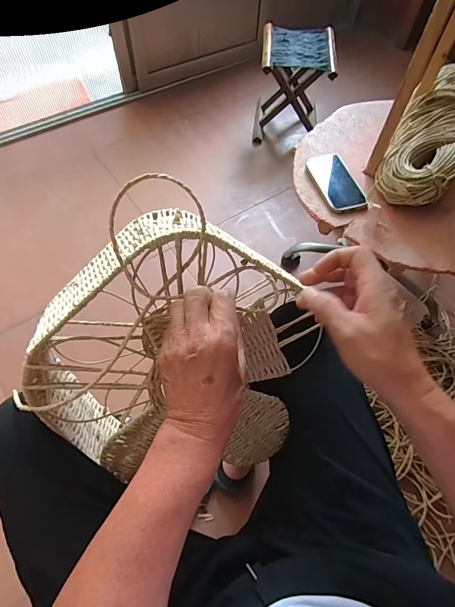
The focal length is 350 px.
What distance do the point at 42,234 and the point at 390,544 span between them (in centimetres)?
128.3

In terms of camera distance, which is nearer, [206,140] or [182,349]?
[182,349]

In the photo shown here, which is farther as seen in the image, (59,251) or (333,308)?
(59,251)

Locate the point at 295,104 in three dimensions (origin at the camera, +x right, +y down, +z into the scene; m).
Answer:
(0.257, -0.751, 1.330)

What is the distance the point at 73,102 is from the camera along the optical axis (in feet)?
5.39

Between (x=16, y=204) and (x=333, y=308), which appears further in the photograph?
(x=16, y=204)

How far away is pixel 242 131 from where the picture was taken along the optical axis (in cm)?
143.0

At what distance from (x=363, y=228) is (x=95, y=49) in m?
1.63

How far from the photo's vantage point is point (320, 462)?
1.414ft

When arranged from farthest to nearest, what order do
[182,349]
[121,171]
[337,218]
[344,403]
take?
[121,171], [337,218], [344,403], [182,349]

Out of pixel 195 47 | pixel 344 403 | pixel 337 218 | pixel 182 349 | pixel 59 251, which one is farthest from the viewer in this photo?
pixel 195 47

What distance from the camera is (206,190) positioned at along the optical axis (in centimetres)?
127.9

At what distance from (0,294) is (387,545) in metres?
1.14

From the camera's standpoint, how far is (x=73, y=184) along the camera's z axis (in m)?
1.33

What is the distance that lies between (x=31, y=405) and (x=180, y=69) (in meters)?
1.64

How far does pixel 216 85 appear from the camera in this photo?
1585mm

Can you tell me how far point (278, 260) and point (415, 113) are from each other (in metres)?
0.53

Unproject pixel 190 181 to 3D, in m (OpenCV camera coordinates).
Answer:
(-0.139, -0.455, 1.314)

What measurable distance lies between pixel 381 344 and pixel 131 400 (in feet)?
1.30

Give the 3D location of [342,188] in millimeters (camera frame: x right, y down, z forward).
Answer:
(239, -238, 731)

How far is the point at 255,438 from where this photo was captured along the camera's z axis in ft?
1.58

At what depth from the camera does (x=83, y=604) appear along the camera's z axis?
0.25 metres

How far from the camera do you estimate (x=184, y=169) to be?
134.3cm
